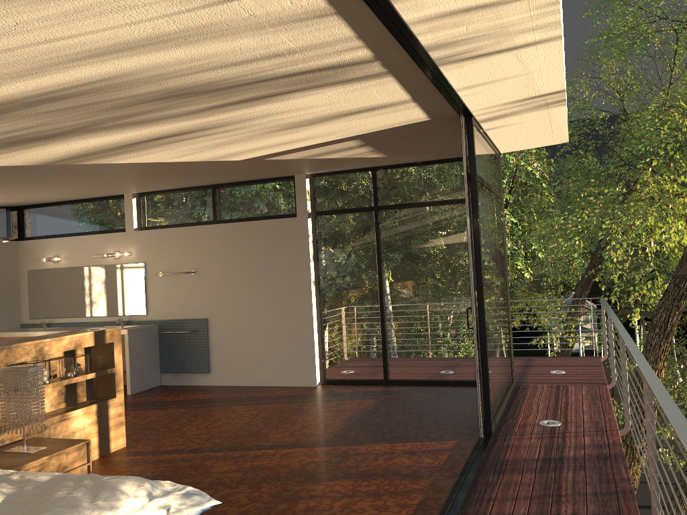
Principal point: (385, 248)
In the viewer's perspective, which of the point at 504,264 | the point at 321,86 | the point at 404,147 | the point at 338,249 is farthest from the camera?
the point at 338,249

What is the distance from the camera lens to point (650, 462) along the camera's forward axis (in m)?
2.93

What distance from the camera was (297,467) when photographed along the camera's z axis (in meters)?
4.08

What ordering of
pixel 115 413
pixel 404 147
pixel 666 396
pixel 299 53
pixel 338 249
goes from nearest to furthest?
pixel 666 396
pixel 299 53
pixel 115 413
pixel 404 147
pixel 338 249

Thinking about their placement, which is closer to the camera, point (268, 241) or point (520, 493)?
point (520, 493)

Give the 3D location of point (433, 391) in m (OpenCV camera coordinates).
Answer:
(0.50, 1.51, 6.23)

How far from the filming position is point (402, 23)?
2.76m

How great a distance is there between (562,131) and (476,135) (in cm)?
178

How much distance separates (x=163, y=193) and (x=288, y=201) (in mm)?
1786

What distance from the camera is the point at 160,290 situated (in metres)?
7.52

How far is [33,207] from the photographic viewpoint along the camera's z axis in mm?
8283

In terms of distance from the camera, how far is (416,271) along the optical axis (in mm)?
6611

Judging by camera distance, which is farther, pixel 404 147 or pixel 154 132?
pixel 404 147

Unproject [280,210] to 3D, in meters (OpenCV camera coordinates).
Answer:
(-1.25, -0.46, 7.11)

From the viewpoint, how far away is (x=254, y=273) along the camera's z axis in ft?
23.3

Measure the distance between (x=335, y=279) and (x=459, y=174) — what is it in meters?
1.88

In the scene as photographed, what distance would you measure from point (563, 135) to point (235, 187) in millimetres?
3890

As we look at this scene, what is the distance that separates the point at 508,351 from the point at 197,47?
435 centimetres

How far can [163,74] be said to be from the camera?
2815 millimetres

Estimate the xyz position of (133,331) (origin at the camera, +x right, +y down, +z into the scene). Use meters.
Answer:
(-3.00, 0.99, 7.09)

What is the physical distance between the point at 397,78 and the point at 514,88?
1132mm

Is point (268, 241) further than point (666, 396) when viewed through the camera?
Yes

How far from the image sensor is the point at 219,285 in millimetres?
7261
